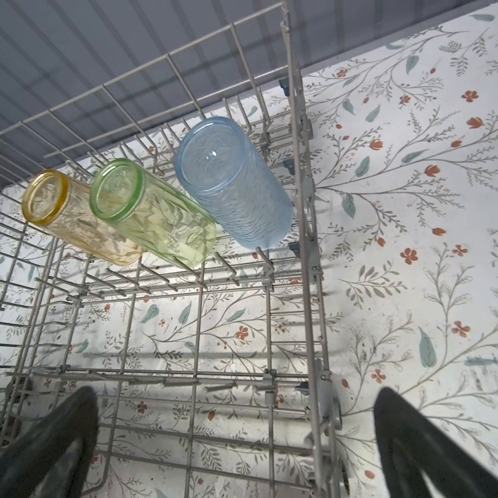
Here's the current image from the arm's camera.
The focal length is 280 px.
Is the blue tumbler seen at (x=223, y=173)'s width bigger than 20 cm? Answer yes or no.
no
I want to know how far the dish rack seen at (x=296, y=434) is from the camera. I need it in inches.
around 11.3 in
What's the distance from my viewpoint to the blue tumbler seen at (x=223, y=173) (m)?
around 0.221 m
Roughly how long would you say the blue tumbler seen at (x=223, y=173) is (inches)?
around 5.8 in
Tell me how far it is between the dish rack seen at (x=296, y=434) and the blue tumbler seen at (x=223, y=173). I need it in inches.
around 10.0 in
